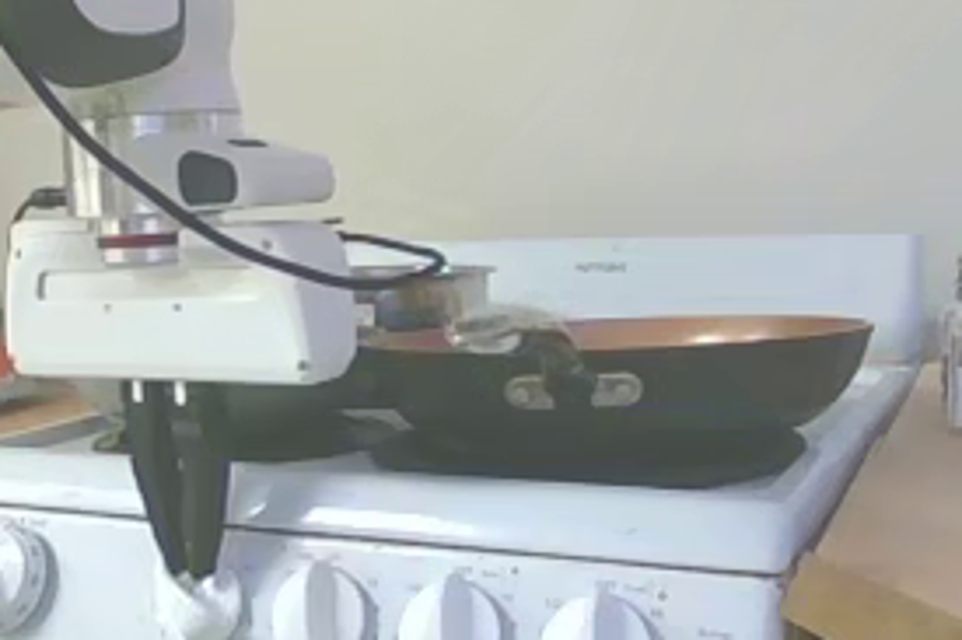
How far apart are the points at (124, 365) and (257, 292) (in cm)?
9.2
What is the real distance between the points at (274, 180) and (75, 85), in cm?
9.5
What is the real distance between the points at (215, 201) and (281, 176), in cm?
3.1
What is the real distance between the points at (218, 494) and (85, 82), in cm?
22.1
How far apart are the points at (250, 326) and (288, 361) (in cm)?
2.6
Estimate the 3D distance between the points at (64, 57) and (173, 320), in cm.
14.7
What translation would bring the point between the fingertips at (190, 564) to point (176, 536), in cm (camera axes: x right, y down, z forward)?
-0.5, -1.6, -1.2
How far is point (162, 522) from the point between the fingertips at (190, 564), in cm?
2.7
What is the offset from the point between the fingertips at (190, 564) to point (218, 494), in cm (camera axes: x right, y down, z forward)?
1.5, -3.5, -0.6
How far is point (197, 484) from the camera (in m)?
0.669
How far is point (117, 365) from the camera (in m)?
0.676
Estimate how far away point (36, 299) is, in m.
0.702
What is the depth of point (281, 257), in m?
0.604
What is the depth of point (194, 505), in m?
0.669
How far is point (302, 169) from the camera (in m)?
0.623
